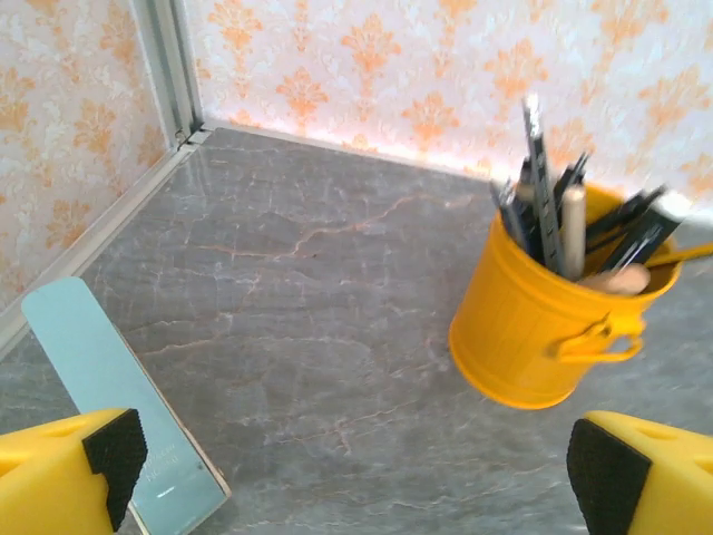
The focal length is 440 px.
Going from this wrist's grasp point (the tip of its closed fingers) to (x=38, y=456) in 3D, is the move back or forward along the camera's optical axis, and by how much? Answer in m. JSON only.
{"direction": "back", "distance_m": 0.024}

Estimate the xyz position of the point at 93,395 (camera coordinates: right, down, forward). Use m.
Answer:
(-0.125, 0.061, 0.211)

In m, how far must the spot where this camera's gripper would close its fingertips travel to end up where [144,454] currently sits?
0.047

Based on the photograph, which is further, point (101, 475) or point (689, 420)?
point (689, 420)

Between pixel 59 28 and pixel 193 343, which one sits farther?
pixel 59 28

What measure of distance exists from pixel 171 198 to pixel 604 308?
35.7 cm

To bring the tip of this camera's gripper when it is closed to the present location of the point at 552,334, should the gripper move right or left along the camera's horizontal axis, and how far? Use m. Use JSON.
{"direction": "right", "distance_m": 0.104}

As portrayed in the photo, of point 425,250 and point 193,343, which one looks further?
point 425,250

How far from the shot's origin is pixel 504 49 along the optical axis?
0.402 meters

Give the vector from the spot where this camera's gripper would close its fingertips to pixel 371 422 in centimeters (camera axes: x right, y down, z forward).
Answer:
(1.1, 6.0, 17.6)

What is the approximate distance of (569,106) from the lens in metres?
0.420

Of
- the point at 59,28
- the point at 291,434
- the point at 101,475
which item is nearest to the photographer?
the point at 101,475

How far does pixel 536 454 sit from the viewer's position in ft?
0.862

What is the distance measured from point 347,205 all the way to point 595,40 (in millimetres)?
261

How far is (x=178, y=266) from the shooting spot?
1.137 ft

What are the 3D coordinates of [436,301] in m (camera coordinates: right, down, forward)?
(0.066, 0.025, 0.339)

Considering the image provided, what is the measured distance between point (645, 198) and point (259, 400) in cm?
24.6

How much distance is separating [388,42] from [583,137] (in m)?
0.216

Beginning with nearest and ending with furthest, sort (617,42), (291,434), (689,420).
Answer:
(291,434), (689,420), (617,42)

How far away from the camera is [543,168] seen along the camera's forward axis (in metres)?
0.220

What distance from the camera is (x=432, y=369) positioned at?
298 mm

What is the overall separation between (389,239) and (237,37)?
27.6cm

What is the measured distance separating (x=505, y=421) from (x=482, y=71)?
322 millimetres

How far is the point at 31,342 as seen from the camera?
0.955 feet

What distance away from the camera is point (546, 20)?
1.242 ft

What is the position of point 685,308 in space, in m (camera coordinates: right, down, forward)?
(0.273, 0.032, 0.354)

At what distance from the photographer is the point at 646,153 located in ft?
1.413
